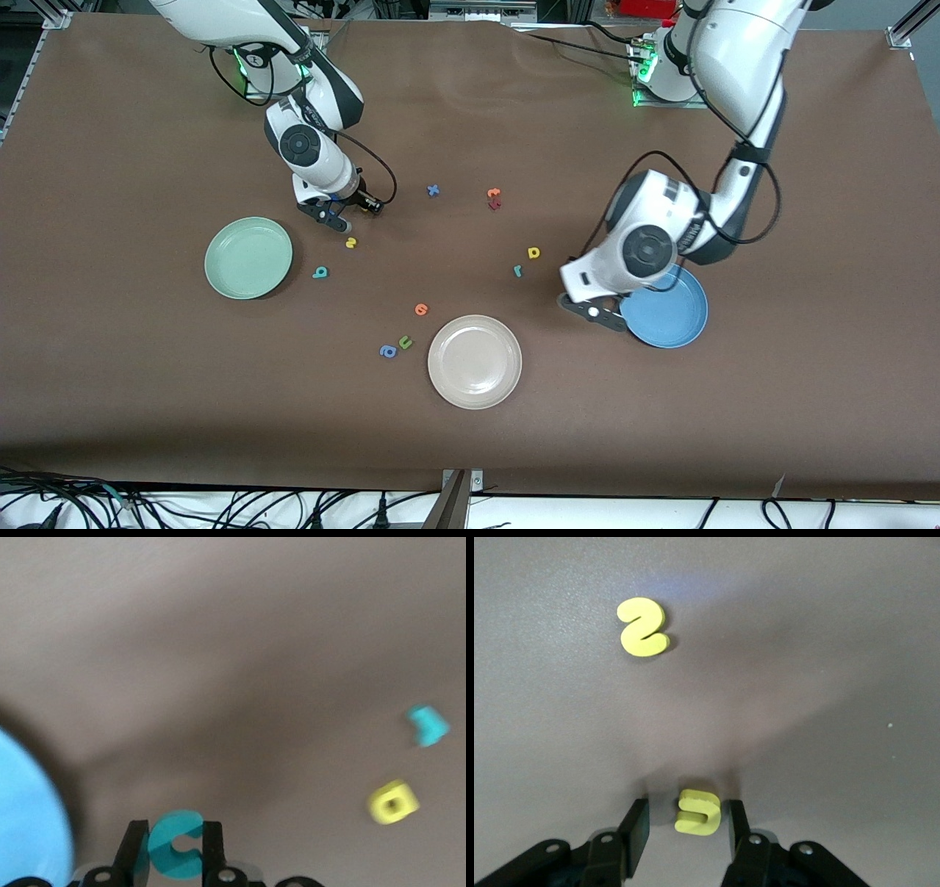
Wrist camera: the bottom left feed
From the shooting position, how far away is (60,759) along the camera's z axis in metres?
0.245

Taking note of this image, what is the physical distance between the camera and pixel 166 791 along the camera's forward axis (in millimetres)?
262

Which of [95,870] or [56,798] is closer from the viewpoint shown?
[95,870]

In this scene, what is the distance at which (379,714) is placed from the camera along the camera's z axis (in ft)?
0.876

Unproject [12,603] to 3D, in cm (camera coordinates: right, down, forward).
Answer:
(-12.4, -6.1, 21.3)

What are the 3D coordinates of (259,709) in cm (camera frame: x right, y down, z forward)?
(1.6, -0.2, 25.4)

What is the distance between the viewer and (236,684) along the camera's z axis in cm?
24.7

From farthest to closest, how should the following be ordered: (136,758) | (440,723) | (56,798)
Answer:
(440,723) > (136,758) > (56,798)

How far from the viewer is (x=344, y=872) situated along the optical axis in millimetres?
301

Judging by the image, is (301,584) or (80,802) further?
(80,802)

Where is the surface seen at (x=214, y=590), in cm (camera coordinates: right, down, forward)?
(-1.1, -7.0, 22.8)

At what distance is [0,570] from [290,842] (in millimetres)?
249

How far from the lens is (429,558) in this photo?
0.240 m

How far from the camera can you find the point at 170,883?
283 mm

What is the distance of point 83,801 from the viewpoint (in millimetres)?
255

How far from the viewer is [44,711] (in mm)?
234

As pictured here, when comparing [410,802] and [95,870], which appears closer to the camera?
[95,870]

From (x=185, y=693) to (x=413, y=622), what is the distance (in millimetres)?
145

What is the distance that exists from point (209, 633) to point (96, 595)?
0.223ft

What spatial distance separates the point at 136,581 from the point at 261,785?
0.151m

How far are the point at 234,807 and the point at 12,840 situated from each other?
14.6 centimetres

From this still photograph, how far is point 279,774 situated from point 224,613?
4.36 inches

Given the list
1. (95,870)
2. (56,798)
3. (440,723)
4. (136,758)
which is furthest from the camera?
(440,723)
